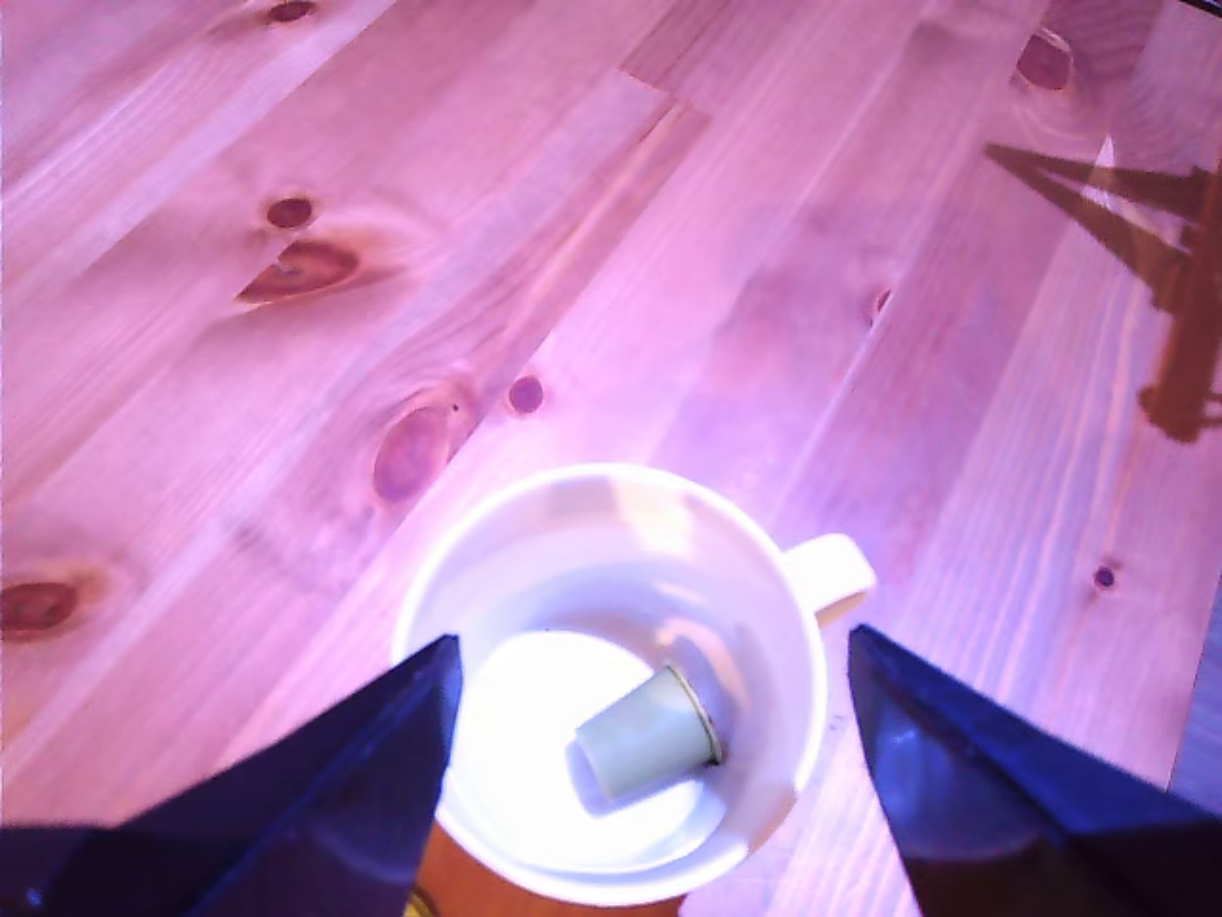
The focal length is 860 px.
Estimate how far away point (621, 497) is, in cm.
18.7
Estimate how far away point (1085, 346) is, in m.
0.312
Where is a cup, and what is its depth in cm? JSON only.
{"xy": [587, 577], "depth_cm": 21.7}
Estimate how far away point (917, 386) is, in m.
0.297
